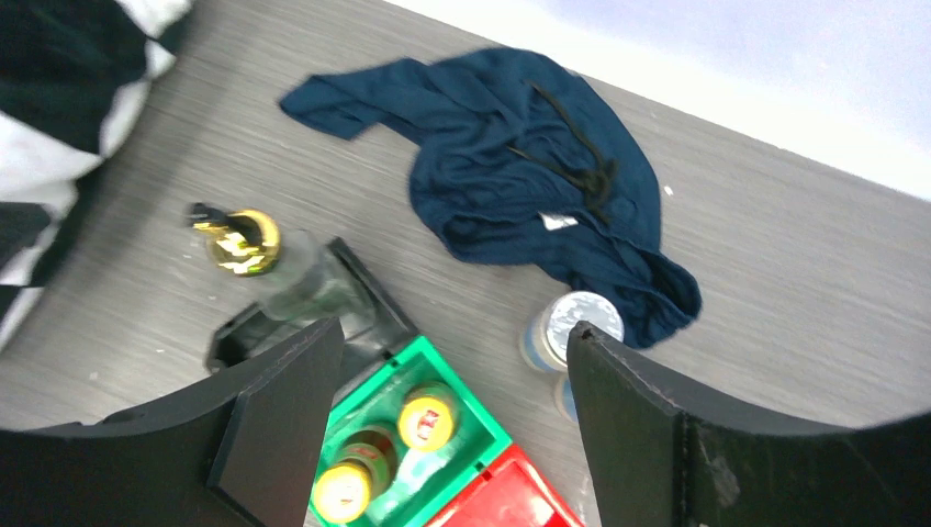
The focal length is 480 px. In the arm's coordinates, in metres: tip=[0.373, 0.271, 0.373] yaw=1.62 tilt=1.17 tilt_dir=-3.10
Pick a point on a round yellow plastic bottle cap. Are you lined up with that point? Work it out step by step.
Round yellow plastic bottle cap: at (425, 423)
Going straight down, the gripper lands at: (451, 382)
Gap right in the picture ≈ -0.016 m
Gap up in the picture ≈ -0.031 m
Picture right, in the arm's axes = (cos(yaw), sin(yaw)) = (cos(1.62), sin(1.62)) = (-0.049, 0.999)
Picture up, in the arm's axes = (-sin(yaw), cos(yaw)) = (-0.999, -0.049)
Move = gap right * picture right + gap up * picture up = -0.016 * (-0.049, 0.999) + (-0.031) * (-0.999, -0.049) = (0.032, -0.014) m
Target = tip + move = (0.373, 0.271) + (0.032, -0.014) = (0.405, 0.257) m
Length of the move = sqrt(0.032^2 + (-0.014)^2) = 0.035 m
Lined up (within 0.02 m)? 0.035 >= 0.02, so no
